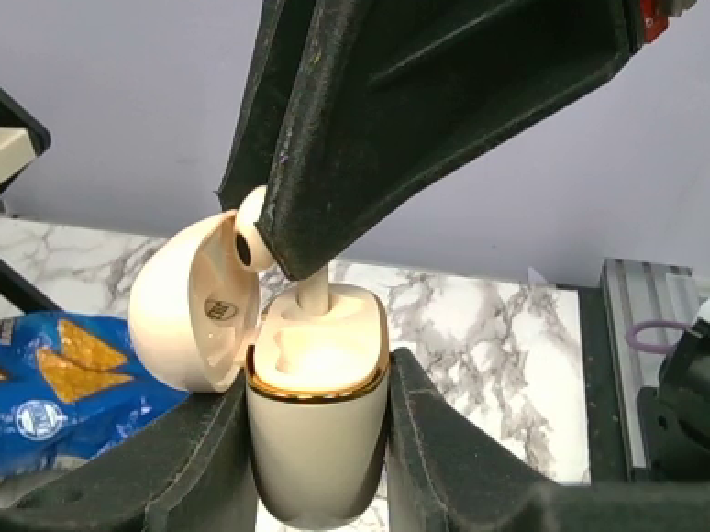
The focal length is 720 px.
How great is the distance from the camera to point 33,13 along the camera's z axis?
76.6 centimetres

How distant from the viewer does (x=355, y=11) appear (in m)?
0.118

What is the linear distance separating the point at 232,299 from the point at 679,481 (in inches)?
19.46

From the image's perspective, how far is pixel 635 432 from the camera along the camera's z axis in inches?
23.23

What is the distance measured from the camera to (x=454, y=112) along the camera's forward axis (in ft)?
0.463

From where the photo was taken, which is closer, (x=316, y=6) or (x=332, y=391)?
(x=332, y=391)

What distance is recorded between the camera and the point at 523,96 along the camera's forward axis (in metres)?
0.144

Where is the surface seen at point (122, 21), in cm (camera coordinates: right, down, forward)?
(-24.4, -25.6, 75.1)

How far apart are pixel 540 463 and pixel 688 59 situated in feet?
1.301

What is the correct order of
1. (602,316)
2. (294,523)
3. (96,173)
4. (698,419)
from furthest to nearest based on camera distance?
(96,173)
(602,316)
(698,419)
(294,523)

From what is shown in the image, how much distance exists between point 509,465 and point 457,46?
8.1 centimetres

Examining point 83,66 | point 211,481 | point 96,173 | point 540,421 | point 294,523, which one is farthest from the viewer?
point 96,173

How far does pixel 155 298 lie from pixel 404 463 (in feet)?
0.143

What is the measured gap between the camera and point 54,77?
0.804 m

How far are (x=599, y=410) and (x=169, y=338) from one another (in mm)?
571

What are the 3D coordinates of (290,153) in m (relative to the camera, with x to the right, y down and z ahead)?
(-0.011, -0.020, 0.127)

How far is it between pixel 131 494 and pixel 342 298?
0.065m

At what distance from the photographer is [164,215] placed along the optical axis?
2.877 ft

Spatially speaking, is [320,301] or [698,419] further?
[698,419]

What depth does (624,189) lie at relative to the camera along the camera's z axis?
2.440 feet

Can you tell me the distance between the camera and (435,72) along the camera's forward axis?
5.30 inches

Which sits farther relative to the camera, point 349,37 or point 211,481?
point 349,37

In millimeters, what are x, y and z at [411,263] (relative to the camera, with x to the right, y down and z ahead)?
(67, -3, 842)
